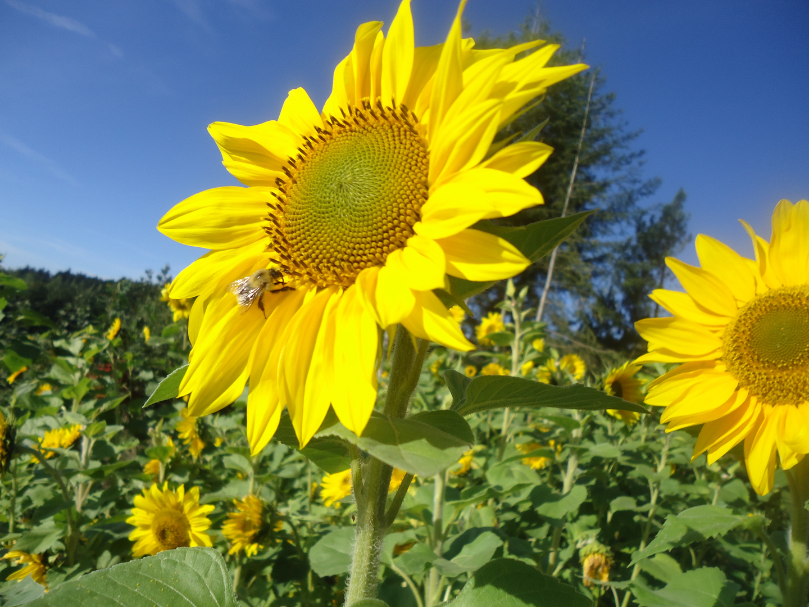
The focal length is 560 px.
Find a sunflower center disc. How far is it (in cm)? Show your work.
Position in the image: (351, 196)
Edges: (294, 275), (409, 112)
Span in the image = sqrt((409 - 294)^2 + (275 - 112)^2) = 199 px
Actual span ≈ 6.7 cm
Distance = focal length * actual span / span in the image = 560 * 6.7 / 199 = 18.9 cm
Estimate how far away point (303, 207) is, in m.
0.20
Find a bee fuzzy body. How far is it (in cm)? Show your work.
Position in the image: (257, 287)
Edges: (236, 297), (283, 276)
Span in the image = sqrt((283 - 236)^2 + (297 - 276)^2) = 51 px
Actual span ≈ 1.7 cm
Distance = focal length * actual span / span in the image = 560 * 1.7 / 51 = 18.7 cm
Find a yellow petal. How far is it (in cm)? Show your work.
Position in the image: (268, 371)
Edges: (251, 454), (284, 292)
Span in the image = sqrt((284 - 251)^2 + (454 - 292)^2) = 165 px
Actual span ≈ 5.2 cm
Distance = focal length * actual span / span in the image = 560 * 5.2 / 165 = 17.6 cm
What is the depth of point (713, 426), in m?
0.28
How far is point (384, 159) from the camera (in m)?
0.19
